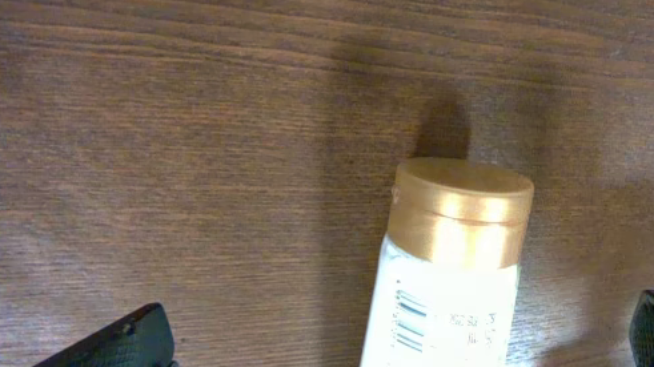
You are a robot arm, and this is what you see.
(1) Figure out the three-component gripper-frame offset to the jar @ (436, 345). In cm, please. Just the number. Count right and down and forward as positive.
Solution: [1.6, 4.3, 3.4]
